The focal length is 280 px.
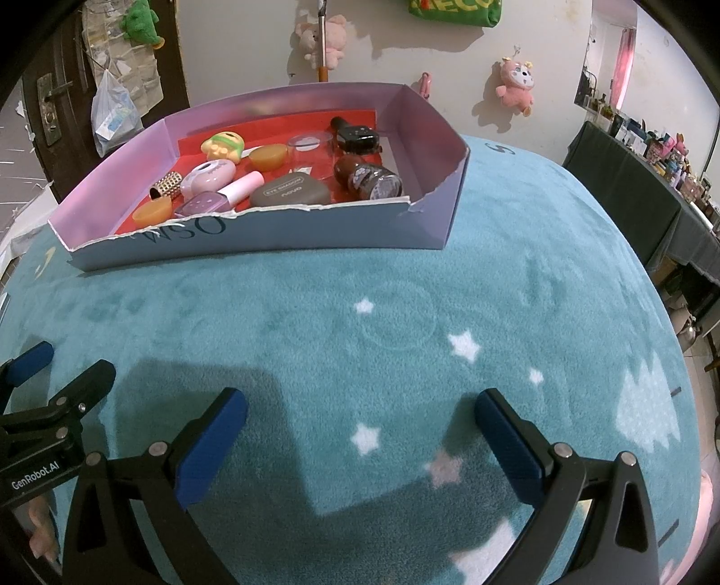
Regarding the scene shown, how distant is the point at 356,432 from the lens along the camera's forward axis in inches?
4.06

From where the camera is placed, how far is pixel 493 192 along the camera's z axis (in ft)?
0.69

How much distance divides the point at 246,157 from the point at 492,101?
1109 mm

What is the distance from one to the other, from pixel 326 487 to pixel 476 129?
50.95 inches

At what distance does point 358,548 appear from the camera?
7.5cm

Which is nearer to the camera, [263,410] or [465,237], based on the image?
[263,410]

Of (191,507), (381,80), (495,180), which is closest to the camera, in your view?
(191,507)

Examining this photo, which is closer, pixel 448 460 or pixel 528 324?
pixel 448 460

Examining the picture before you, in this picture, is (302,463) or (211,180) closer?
(302,463)

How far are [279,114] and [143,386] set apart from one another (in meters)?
0.31

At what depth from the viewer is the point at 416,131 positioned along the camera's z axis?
200 millimetres

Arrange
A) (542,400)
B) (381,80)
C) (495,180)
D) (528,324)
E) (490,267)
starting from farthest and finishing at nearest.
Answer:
1. (381,80)
2. (495,180)
3. (490,267)
4. (528,324)
5. (542,400)

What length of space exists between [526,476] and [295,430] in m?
0.09

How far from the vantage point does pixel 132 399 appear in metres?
0.10

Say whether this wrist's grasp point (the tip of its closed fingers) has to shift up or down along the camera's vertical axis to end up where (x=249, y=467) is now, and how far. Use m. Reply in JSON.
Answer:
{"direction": "down", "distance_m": 0.026}

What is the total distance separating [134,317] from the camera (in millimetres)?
132

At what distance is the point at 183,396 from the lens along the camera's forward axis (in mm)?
108

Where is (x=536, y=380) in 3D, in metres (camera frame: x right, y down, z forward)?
(0.086, 0.034, 0.113)

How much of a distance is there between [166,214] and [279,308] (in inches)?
5.59

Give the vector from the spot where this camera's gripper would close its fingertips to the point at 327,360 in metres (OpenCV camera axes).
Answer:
(-0.016, -0.015, -0.008)

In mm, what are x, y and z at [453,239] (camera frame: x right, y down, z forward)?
(60, -47, 169)

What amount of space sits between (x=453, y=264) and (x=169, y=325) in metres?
0.17

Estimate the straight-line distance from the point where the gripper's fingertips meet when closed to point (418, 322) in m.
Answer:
0.04

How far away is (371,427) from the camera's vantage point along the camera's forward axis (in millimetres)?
104

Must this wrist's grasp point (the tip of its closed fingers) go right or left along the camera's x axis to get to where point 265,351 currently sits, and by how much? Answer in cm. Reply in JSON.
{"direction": "left", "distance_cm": 4.5}

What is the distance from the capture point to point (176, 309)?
13.5cm

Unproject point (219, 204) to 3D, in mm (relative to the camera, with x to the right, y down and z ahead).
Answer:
(-96, -73, 160)
